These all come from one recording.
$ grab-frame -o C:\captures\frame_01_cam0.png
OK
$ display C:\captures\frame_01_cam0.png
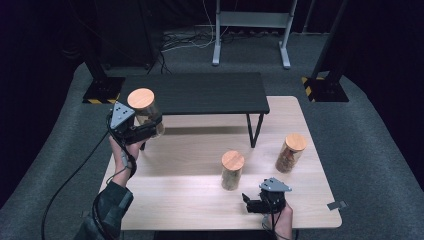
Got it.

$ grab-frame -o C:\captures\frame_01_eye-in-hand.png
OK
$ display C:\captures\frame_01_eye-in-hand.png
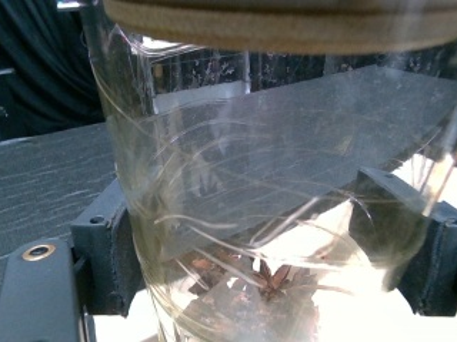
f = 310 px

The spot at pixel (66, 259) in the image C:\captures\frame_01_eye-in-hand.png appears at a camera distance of 0.06 m.
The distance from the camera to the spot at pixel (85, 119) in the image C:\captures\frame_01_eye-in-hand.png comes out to 2.06 m.
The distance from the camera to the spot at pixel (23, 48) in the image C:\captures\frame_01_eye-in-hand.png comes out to 1.73 m.
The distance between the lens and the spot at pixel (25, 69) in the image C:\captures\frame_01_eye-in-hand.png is 1.75 m.
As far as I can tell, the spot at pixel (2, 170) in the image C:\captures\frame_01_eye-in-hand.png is 0.22 m from the camera.
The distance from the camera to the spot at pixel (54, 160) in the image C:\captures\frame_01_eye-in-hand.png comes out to 0.23 m.
